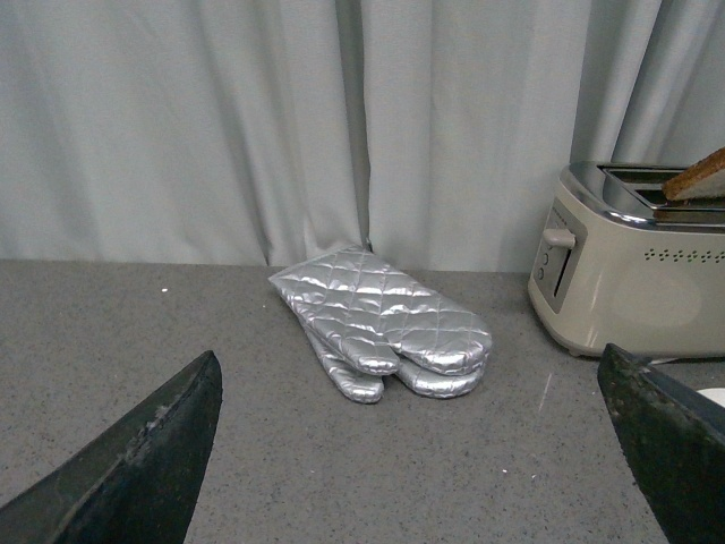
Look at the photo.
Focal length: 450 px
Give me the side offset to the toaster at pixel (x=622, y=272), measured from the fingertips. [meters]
It comes to 0.25 m right.

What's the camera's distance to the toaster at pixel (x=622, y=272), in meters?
Somewhere near 0.45 m.

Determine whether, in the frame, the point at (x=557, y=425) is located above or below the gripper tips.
In the frame, the point at (x=557, y=425) is below the gripper tips.

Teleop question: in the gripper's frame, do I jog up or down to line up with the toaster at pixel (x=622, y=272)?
You'd move down.

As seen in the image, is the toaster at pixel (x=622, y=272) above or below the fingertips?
In the image, the toaster at pixel (x=622, y=272) is above the fingertips.

